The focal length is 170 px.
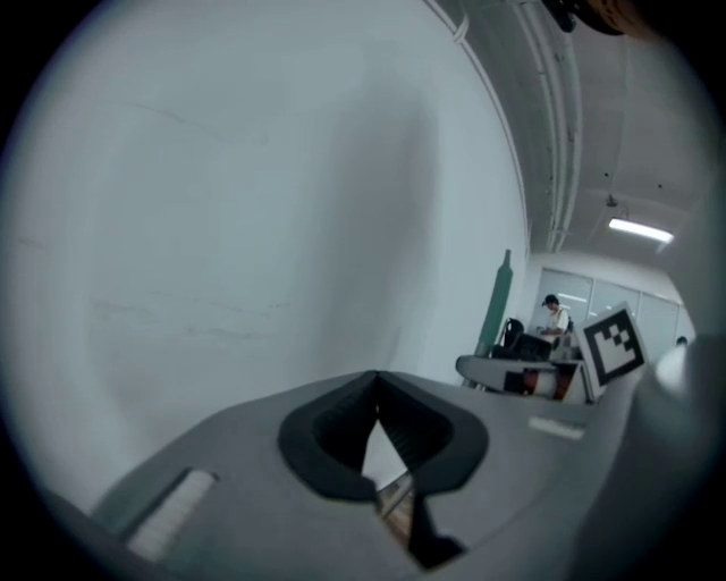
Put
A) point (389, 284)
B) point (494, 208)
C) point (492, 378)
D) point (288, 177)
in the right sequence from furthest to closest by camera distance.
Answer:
1. point (494, 208)
2. point (389, 284)
3. point (288, 177)
4. point (492, 378)

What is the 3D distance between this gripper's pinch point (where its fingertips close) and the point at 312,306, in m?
0.14

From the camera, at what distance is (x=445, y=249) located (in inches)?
14.94

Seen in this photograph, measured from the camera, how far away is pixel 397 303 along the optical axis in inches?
12.41

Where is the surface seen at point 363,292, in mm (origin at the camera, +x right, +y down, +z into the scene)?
(-8, 5, 261)

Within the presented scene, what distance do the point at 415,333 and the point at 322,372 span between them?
226mm

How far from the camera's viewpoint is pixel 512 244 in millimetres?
947

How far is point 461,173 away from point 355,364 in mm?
520

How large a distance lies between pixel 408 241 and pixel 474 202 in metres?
0.34

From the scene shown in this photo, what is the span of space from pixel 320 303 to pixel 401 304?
0.532 feet

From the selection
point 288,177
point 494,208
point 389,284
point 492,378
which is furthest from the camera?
point 494,208

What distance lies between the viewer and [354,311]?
25.9 centimetres

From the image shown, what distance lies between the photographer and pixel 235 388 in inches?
6.60

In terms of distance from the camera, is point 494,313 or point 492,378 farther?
point 494,313

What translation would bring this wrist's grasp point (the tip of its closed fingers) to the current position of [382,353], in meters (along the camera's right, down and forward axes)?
(0.020, 0.074, 0.213)

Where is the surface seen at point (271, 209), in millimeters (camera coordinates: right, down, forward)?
(-104, -85, 159)

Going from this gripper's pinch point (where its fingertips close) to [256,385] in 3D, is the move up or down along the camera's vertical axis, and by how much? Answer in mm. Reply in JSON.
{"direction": "down", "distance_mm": 75}

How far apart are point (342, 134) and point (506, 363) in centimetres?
32.3

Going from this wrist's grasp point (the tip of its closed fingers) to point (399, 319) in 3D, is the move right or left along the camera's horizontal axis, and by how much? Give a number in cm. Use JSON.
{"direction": "right", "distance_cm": 5.4}

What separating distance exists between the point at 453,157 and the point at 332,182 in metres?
0.34

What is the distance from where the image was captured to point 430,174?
0.964 feet

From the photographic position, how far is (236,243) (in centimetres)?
14.6

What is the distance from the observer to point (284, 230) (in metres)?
0.17

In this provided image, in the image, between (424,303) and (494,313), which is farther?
(424,303)

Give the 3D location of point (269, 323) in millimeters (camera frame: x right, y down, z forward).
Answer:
(-118, 42, 184)

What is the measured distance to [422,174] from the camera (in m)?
0.28

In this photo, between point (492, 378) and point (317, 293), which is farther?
point (317, 293)
